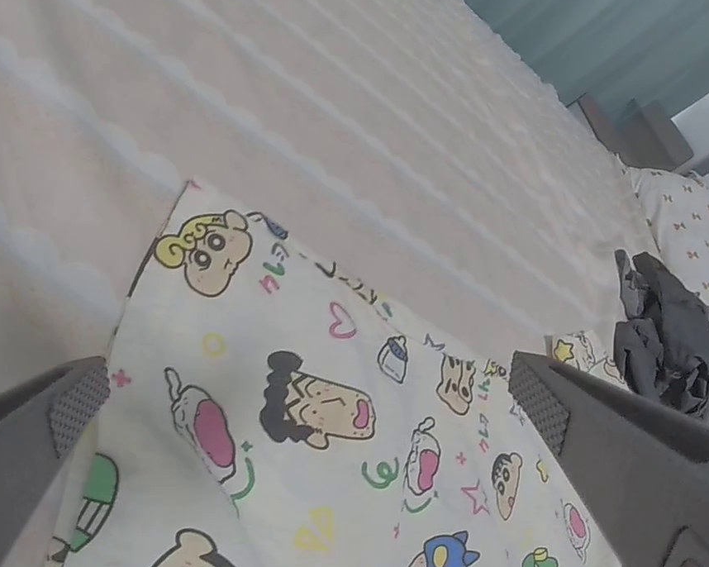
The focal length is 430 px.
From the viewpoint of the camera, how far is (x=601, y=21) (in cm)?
119.7

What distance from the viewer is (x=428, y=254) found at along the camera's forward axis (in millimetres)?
352

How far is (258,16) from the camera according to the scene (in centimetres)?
31.9

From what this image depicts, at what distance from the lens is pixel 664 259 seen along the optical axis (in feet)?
3.689

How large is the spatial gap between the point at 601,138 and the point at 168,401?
171.1 centimetres

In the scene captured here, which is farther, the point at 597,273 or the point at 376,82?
the point at 597,273

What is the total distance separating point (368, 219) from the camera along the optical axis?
1.039 feet

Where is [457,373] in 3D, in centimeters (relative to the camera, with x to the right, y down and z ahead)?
(7.4, 6.6, 31.7)

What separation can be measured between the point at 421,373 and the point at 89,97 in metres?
0.262

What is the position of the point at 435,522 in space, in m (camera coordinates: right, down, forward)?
(0.049, 0.143, 0.250)

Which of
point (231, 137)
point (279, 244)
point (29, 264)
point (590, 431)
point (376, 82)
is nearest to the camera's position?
point (590, 431)

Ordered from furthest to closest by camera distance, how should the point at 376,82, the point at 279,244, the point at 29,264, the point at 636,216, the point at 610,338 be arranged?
the point at 636,216
the point at 610,338
the point at 376,82
the point at 279,244
the point at 29,264

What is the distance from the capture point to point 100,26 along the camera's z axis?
20.5cm

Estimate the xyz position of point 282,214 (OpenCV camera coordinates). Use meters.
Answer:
(-0.044, -0.042, 0.261)

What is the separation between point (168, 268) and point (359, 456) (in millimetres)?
134

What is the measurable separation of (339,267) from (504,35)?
139.6 centimetres

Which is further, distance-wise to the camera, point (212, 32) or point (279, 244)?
point (212, 32)

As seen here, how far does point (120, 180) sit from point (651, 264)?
82.2 centimetres

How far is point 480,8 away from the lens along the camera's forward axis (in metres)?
1.182

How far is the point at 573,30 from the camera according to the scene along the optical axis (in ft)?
4.070

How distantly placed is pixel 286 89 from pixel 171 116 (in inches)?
4.46

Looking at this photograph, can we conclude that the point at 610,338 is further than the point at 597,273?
No

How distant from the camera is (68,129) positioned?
177 millimetres
